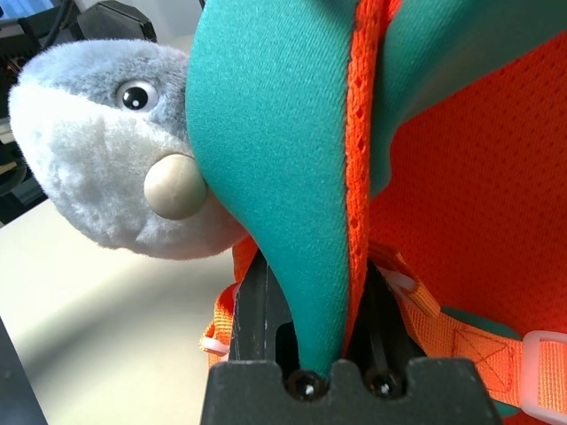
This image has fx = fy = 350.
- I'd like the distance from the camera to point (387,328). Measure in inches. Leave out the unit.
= 3.1
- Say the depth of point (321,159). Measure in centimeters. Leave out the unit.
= 6.5
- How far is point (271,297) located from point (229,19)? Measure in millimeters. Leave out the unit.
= 61
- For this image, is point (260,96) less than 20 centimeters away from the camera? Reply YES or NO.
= YES.
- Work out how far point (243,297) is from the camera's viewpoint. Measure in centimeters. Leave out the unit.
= 8.8
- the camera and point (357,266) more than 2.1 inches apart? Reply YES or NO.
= YES.
